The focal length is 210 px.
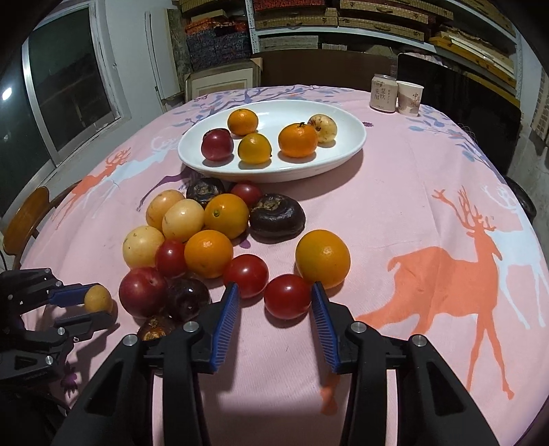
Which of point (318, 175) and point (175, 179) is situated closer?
point (318, 175)

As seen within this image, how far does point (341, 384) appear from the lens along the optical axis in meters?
0.095

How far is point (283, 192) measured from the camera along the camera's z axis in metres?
0.213

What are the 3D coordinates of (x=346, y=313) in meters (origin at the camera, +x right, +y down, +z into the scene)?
(0.032, 0.037, 0.089)

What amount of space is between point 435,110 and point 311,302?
691 mm

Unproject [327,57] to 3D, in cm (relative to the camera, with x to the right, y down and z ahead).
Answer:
(31.6, -108.3, 92.9)

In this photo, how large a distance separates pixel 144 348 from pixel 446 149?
447 millimetres

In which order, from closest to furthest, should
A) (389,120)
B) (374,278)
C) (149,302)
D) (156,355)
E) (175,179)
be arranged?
1. (156,355)
2. (149,302)
3. (374,278)
4. (175,179)
5. (389,120)

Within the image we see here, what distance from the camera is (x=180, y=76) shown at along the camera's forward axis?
121.4 cm

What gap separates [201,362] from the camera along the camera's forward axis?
2.43 inches

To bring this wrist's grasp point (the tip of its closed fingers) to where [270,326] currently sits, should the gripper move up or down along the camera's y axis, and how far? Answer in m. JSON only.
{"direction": "down", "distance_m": 0.023}

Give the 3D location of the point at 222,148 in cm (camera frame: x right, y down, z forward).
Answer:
(-6.4, -10.1, 23.0)

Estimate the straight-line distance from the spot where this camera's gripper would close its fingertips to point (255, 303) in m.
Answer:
0.021

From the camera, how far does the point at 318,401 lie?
3.53 inches

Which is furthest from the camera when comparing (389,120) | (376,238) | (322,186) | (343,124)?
(389,120)

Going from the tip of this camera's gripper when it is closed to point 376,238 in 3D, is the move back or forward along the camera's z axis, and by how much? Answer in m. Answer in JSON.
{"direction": "forward", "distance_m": 0.032}

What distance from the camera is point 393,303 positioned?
0.392ft

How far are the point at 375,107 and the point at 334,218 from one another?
15.76 inches

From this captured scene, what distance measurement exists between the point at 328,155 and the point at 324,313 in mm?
203

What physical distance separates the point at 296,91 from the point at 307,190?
473 mm

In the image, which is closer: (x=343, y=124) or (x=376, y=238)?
(x=376, y=238)

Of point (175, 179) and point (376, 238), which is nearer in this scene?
point (376, 238)

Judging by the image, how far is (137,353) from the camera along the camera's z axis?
0.057 meters

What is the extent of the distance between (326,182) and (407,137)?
0.730 ft

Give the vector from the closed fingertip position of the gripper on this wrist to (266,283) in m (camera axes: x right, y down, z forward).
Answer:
(-0.007, -0.004, 0.007)

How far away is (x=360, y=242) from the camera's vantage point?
16.1cm

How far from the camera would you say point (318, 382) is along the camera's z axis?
98 mm
